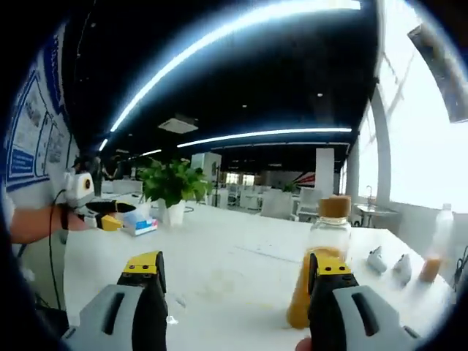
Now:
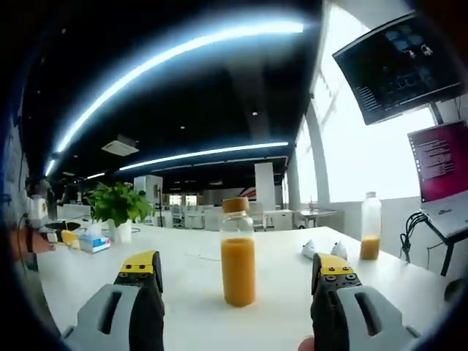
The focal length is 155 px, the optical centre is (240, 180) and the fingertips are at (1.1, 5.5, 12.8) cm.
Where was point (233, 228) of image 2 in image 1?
[329, 236]
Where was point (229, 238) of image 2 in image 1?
[322, 246]
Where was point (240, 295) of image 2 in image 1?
[306, 315]
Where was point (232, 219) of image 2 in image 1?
[328, 226]
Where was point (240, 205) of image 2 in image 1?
[342, 210]
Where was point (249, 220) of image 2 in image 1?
[348, 229]
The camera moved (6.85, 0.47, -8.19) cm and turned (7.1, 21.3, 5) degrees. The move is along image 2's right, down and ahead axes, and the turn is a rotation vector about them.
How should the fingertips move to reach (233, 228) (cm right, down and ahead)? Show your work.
Same point in image 1: (329, 236)
Lens distortion: too large to triangulate
Depth ≈ 27.2 cm
Right of the camera ≈ -1.3 cm
Down from the camera ≈ 8.7 cm
Offset = (right, down, depth) - fingertips = (-1.3, 8.7, 27.2) - (1.1, 5.5, 12.8) = (-2.4, 3.2, 14.4) cm
Between the fingers? no
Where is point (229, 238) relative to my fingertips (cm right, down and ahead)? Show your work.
Same point in image 1: (322, 246)
Lens distortion: too large to triangulate
Depth ≈ 26.9 cm
Right of the camera ≈ -1.9 cm
Down from the camera ≈ 10.6 cm
Offset = (right, down, depth) - fingertips = (-1.9, 10.6, 26.9) - (1.1, 5.5, 12.8) = (-3.0, 5.1, 14.1) cm
Between the fingers? no
